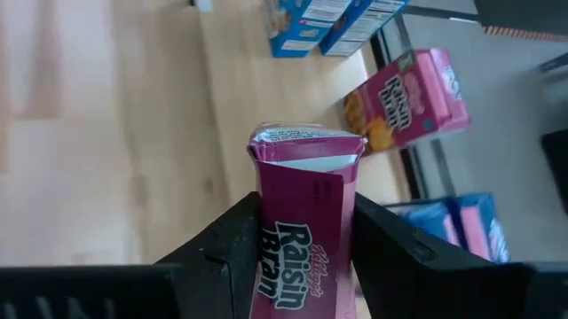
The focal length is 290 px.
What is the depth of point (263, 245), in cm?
9.0
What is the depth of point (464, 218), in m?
0.21
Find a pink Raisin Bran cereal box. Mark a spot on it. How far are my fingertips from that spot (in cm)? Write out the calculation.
Where the fingertips would meet: at (310, 206), depth ≈ 10.9 cm
Pink Raisin Bran cereal box: at (405, 106), depth ≈ 25.2 cm
Forward = object depth − fingertip depth = 25.2 − 10.9 = 14.3 cm
Right of the fingertips ≈ 9.7 cm
Down from the fingertips ≈ -6.3 cm
Distance = √(forward² + right² + down²) = √(14.3² + 9.7² + (-6.3)²) = 18.4 cm
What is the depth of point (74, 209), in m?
0.27
